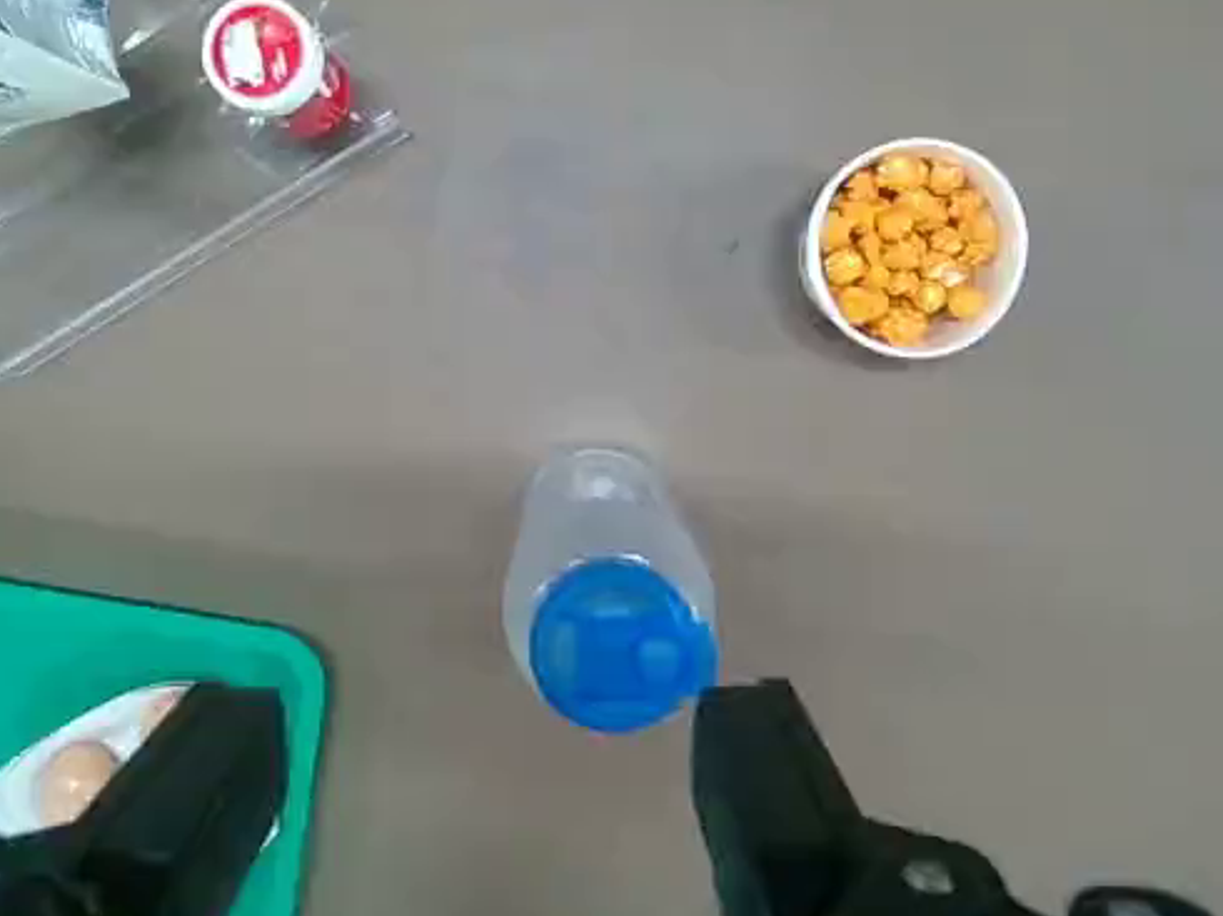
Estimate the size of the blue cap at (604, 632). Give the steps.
True size: about 6.3 cm
Edges: (561, 574), (666, 714)
Apparent size = sqrt((666 - 561)^2 + (714 - 574)^2) = 175 px
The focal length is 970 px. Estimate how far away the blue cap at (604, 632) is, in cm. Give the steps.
Depth = focal length * true size / apparent size = 970 * 6.3 / 175 = 34.9 cm
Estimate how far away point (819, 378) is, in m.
0.58
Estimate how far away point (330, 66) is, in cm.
49.7
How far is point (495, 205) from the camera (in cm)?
57.9
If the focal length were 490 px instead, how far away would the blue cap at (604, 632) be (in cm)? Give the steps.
Depth = focal length * true size / apparent size = 490 * 6.3 / 175 = 17.6 cm
